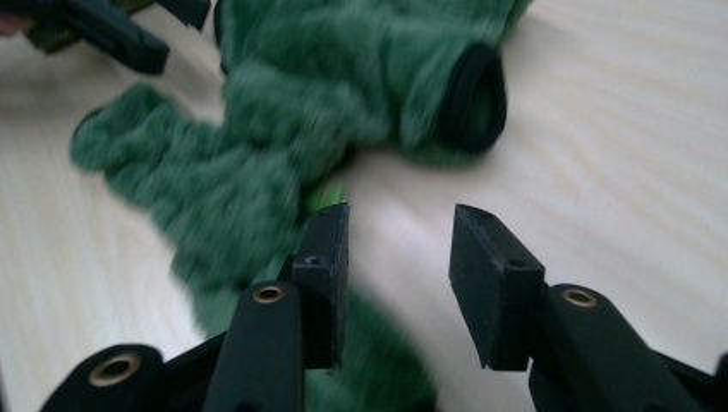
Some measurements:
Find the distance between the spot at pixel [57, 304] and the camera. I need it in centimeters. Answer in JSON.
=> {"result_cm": 18}
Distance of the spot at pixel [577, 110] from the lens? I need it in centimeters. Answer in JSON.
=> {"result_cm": 19}
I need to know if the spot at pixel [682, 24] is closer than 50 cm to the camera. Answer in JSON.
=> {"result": true}
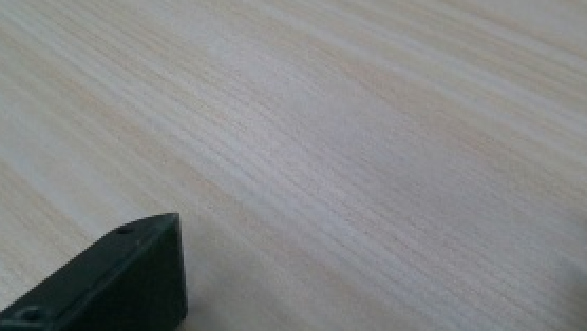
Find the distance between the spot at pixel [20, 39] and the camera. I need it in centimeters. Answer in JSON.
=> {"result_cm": 15}
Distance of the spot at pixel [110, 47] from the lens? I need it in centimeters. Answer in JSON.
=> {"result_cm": 14}
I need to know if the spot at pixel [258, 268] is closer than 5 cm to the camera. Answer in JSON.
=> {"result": false}
